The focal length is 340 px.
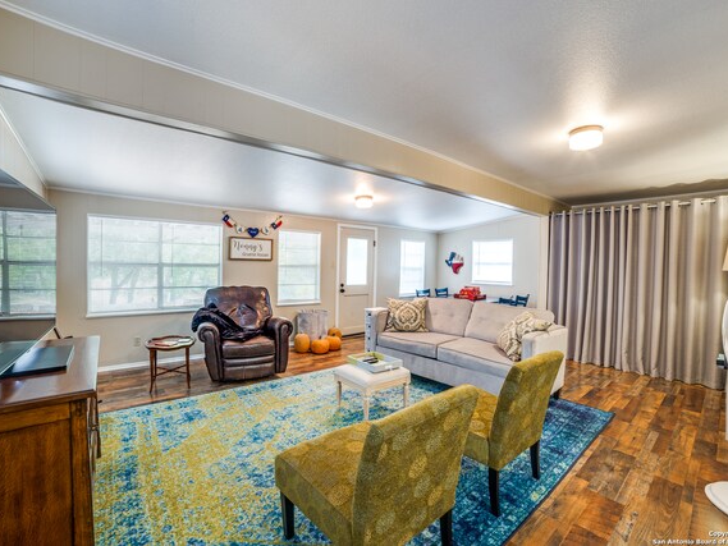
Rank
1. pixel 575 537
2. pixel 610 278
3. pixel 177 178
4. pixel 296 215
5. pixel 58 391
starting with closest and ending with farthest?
pixel 58 391, pixel 575 537, pixel 177 178, pixel 610 278, pixel 296 215

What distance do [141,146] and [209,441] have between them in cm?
231

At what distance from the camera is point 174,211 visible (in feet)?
14.6

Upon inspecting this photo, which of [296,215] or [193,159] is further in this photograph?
[296,215]

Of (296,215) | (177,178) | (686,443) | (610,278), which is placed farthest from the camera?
(296,215)

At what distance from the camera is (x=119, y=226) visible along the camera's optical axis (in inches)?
162

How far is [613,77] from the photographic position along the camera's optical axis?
72.2 inches

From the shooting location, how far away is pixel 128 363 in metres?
4.13

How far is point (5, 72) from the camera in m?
1.30

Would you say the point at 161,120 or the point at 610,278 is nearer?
the point at 161,120

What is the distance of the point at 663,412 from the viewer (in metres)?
3.22

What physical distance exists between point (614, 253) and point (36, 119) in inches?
234

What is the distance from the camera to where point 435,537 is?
1.69 metres

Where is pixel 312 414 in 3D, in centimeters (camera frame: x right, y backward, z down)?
(-45, -293, 123)

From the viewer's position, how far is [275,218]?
5.31 metres

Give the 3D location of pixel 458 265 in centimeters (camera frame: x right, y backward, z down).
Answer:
(202, -740, -17)

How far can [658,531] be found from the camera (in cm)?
178

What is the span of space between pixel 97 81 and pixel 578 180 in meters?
4.39

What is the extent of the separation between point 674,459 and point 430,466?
7.41 ft

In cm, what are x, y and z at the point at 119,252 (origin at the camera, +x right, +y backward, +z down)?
(-305, -413, -26)

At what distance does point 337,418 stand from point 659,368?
404 cm

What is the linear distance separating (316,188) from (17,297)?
113 inches

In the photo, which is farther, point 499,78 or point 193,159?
point 193,159
